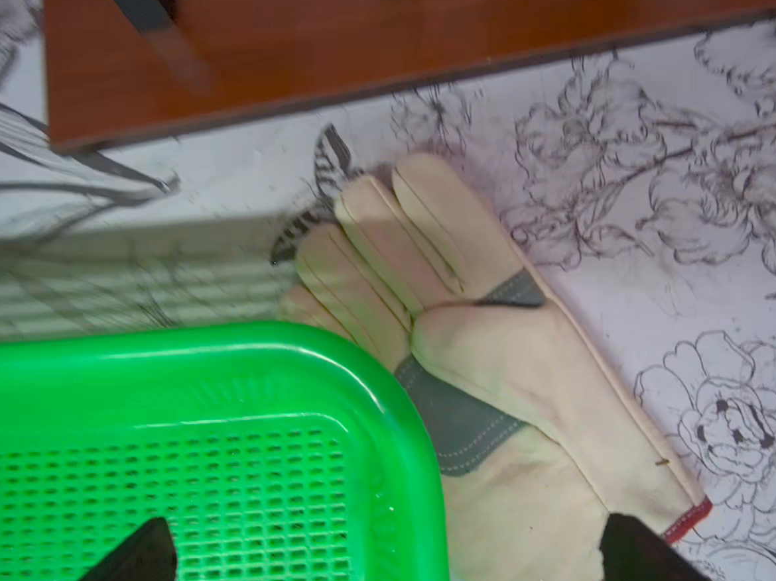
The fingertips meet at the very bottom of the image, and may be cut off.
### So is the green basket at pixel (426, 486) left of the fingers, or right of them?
right

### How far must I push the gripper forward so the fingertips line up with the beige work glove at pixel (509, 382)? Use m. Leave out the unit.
0.133

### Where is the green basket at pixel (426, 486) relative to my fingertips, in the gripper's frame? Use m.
right: 0.012 / down: 0.040 / forward: 0.050

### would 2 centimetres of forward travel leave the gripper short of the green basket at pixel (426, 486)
Yep

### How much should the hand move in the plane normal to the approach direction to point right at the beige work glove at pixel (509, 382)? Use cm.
right: 6.2 / down: 6.1

